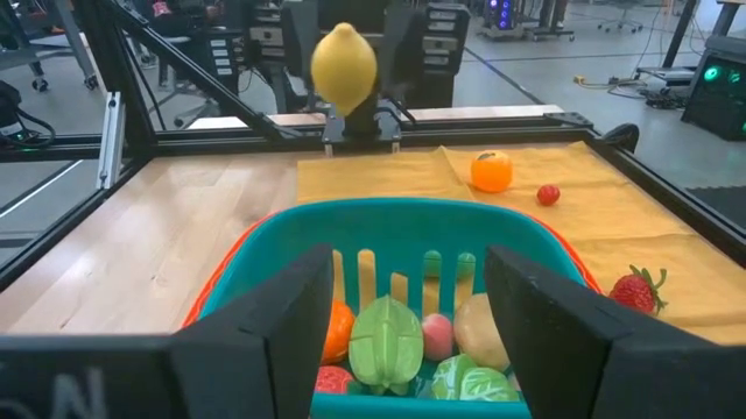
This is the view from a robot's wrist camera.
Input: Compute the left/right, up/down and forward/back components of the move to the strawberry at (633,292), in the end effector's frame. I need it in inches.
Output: 8.2 right, then 4.7 down, then 6.9 forward
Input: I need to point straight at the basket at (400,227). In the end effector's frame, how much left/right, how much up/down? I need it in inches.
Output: 0.4 right, then 2.4 down
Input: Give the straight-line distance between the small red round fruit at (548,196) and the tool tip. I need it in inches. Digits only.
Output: 15.9
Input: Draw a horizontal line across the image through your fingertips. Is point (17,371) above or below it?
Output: Below.
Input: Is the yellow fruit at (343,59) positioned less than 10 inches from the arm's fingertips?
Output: Yep.
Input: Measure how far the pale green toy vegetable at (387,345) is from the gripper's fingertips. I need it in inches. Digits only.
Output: 6.1
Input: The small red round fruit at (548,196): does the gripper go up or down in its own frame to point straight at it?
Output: down
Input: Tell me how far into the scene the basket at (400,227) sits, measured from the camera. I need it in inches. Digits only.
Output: 11.6
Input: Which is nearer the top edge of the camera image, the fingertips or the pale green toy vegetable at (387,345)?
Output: The fingertips.
